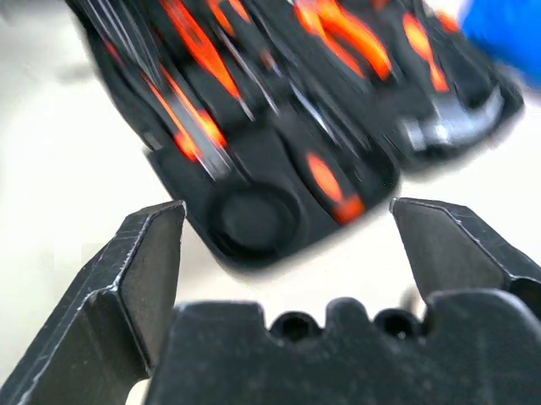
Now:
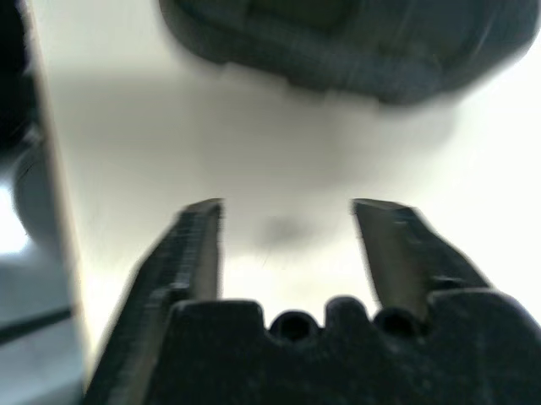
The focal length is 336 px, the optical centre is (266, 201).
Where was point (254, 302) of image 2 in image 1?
on the gripper
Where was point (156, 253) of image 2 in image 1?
on the gripper
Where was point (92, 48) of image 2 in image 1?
out of view
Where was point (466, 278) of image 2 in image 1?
on the gripper
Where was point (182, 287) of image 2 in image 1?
on the gripper
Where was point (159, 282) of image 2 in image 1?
on the gripper
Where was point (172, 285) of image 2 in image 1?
on the gripper
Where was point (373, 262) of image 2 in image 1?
on the gripper
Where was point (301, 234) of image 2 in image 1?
out of view
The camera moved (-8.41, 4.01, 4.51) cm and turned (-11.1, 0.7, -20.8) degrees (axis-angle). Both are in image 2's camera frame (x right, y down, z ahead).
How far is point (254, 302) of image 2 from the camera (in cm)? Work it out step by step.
Match in image 1: it moves with the camera, so can't triangulate
Estimated depth ≈ 5.9 cm
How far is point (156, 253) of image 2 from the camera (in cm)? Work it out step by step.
Match in image 1: it moves with the camera, so can't triangulate
Estimated depth ≈ 7.0 cm
